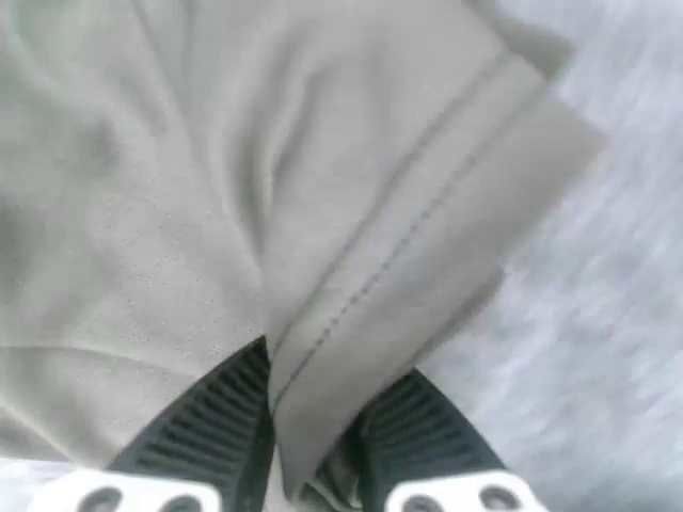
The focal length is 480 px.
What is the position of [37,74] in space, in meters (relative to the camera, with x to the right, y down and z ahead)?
(-0.092, -0.054, 0.141)

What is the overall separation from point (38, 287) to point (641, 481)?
22.8 centimetres

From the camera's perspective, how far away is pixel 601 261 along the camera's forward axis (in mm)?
141

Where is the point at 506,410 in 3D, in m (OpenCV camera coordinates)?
(0.053, 0.053, 0.165)

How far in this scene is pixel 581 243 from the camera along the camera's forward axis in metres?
0.138

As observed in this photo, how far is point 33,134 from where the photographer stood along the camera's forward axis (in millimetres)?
148

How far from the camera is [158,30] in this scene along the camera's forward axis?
13.5cm

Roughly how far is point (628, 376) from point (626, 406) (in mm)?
13

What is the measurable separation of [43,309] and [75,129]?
0.219 feet

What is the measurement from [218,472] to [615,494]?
15.9 centimetres

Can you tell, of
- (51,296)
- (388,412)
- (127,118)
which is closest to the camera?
(388,412)

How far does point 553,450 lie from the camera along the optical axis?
17.3 centimetres

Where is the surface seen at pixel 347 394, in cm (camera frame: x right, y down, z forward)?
(-0.1, 3.7, 13.0)

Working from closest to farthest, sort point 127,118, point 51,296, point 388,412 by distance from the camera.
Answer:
point 388,412 < point 127,118 < point 51,296

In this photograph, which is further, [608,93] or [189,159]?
[189,159]

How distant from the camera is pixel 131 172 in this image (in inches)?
6.01

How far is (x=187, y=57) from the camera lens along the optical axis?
5.41 inches

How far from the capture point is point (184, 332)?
0.568 feet

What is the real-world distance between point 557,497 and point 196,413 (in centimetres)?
14.6

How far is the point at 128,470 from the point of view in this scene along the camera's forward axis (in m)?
0.092

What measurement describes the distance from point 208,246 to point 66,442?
100 millimetres

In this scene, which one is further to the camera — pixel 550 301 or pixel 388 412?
pixel 550 301

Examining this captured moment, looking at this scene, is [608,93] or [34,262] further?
[34,262]
